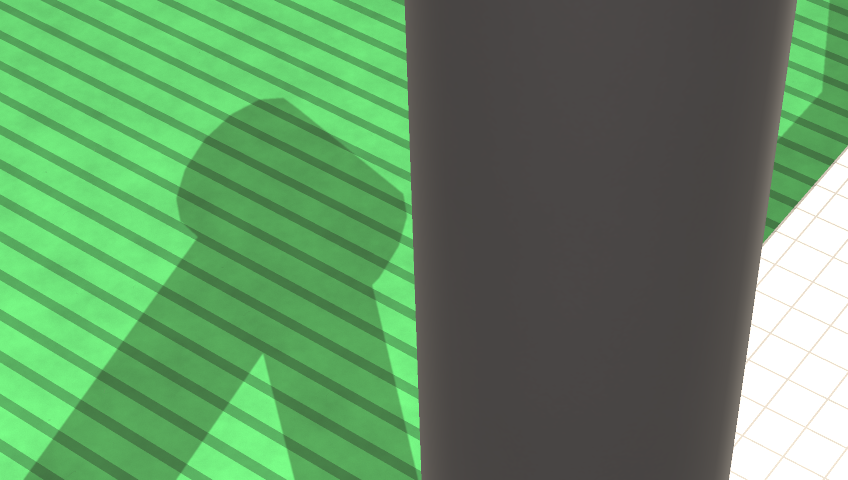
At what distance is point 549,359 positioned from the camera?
267 mm

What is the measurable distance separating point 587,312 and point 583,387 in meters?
0.015

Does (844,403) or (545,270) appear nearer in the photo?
(545,270)

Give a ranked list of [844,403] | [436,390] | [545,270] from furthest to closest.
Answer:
[844,403] → [436,390] → [545,270]

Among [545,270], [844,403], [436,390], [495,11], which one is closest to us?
[495,11]

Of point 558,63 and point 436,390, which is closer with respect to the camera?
point 558,63

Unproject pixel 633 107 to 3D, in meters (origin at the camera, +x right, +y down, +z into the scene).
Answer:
(0.025, -0.016, 0.234)

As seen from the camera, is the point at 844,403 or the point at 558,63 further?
the point at 844,403

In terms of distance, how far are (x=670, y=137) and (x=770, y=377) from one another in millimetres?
620

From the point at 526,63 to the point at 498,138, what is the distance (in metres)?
0.014

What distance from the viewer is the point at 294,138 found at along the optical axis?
2.261 meters

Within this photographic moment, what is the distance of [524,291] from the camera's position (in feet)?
0.849

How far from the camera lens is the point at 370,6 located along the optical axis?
2.435 meters

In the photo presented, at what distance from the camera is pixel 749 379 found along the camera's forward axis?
84.2 centimetres

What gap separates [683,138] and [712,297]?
34mm

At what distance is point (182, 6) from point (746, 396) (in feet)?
5.598

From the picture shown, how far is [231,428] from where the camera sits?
195.0 cm

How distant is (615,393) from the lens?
271 millimetres

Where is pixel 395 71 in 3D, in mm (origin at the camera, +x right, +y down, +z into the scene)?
(-34, -203, 2344)

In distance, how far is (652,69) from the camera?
231mm

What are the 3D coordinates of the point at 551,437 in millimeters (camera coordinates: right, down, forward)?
(18, 28, 279)

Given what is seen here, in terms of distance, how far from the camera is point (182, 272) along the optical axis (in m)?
2.108

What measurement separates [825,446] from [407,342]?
4.027ft
